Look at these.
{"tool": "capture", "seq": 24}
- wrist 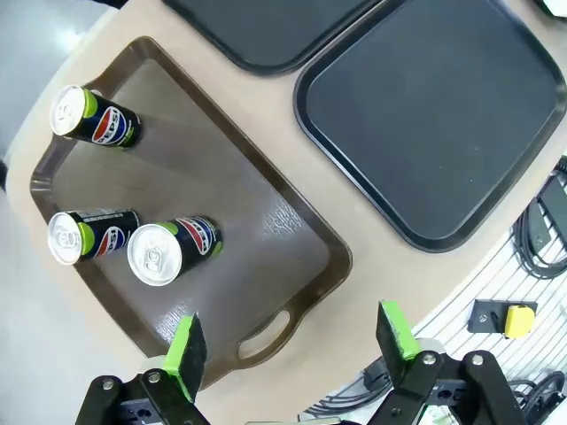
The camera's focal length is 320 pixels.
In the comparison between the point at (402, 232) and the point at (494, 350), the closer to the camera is the point at (402, 232).
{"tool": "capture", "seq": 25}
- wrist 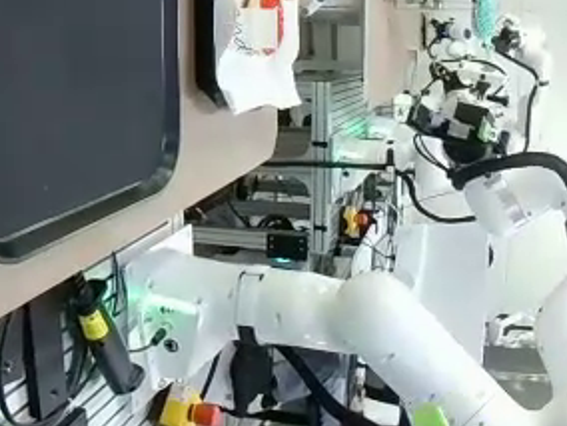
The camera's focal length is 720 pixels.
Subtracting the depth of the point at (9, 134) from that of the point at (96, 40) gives ten centimetres.
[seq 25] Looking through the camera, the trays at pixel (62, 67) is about fifty-four centimetres away.
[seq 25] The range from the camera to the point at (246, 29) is eighty-four centimetres.
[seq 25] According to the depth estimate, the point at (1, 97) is forty-six centimetres from the camera.
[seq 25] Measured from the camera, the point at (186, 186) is seventy-nine centimetres away.
